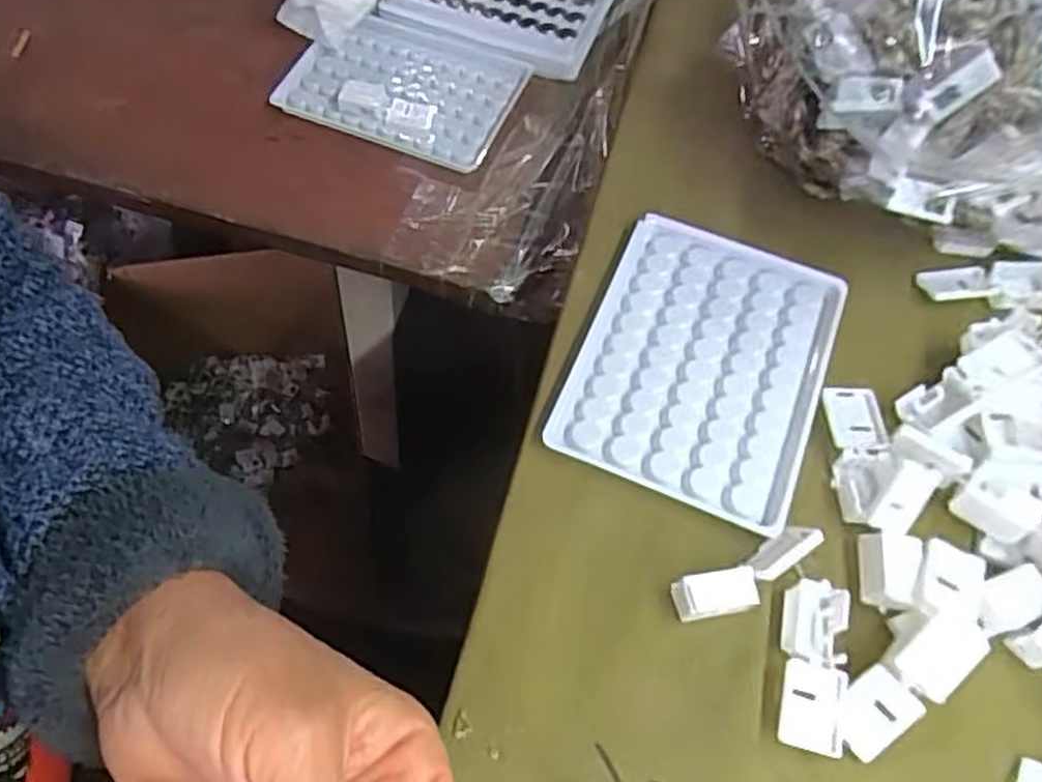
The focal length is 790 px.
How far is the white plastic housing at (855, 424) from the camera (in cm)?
30.9
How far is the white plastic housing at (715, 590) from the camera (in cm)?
27.3
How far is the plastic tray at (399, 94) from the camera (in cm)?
45.7
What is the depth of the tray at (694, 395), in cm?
32.3
